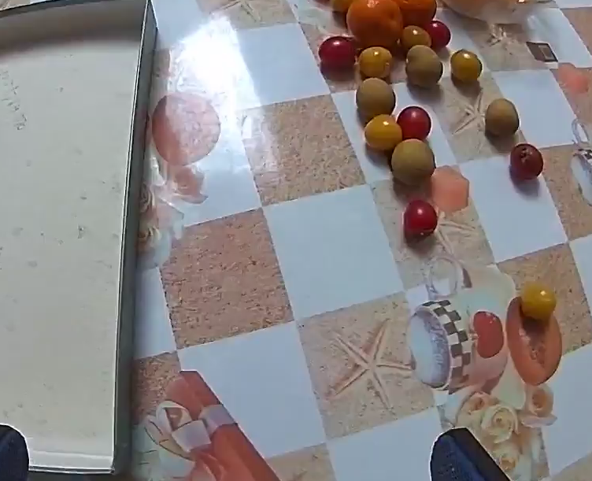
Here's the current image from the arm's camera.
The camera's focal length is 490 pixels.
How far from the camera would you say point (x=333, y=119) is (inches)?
Point (x=333, y=119) is at a depth of 11.8 in.
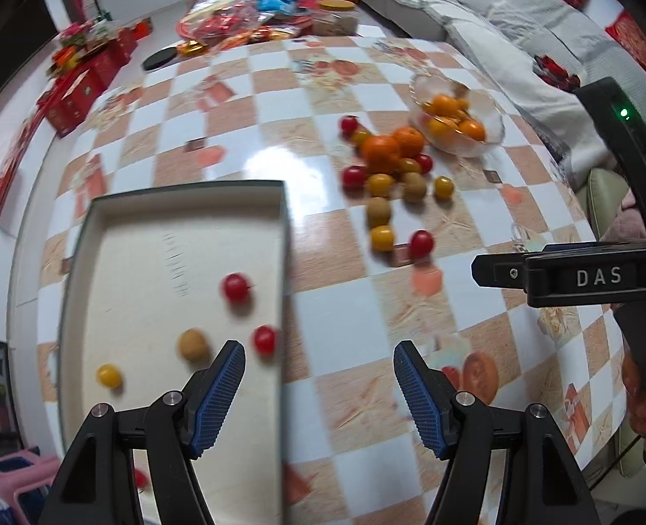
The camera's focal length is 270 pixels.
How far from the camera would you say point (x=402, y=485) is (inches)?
Point (x=402, y=485) is at a depth of 6.2 in.
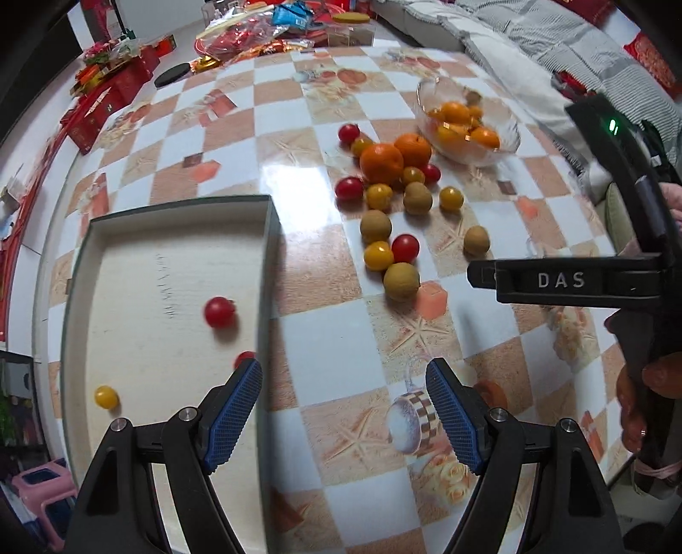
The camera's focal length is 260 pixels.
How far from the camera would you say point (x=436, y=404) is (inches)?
Point (x=436, y=404) is at a depth of 4.0 in.
